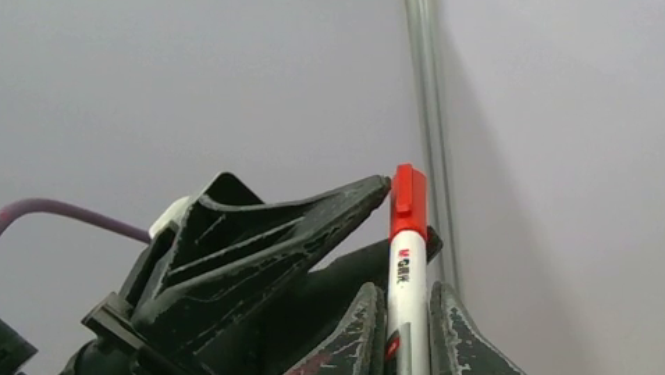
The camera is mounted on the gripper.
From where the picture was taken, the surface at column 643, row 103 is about six hundred eighty-seven millimetres away.
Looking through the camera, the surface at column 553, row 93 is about seven hundred eighty-five millimetres away.
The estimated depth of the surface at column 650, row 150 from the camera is six hundred eighty-four millimetres.
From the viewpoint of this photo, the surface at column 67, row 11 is six hundred seventy-one millimetres away.
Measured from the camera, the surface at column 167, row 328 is one hundred ninety-four millimetres away.
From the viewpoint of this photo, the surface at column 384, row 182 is one hundred eighty-eight millimetres away.
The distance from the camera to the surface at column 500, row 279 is eight hundred seventy-two millimetres.
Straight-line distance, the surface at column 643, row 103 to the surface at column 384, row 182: six hundred twenty-five millimetres.
